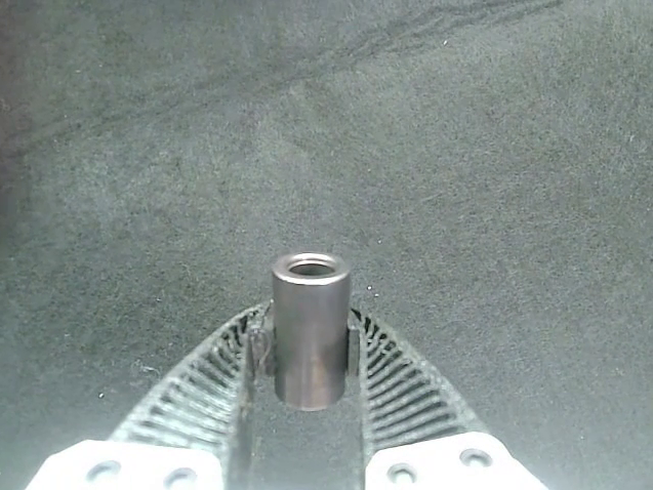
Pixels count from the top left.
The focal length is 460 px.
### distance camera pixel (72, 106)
Around 201 mm

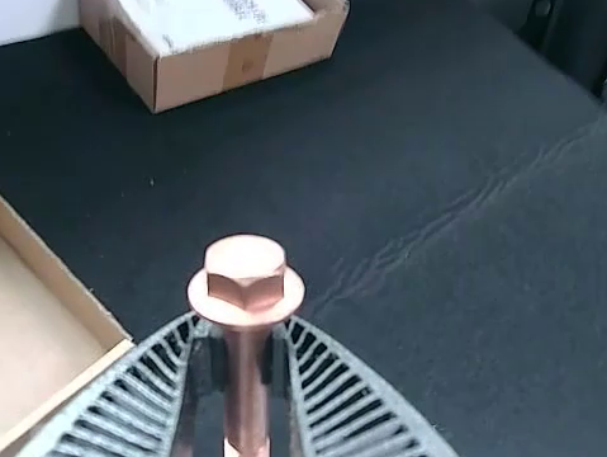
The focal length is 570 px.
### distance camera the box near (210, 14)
Around 432 mm

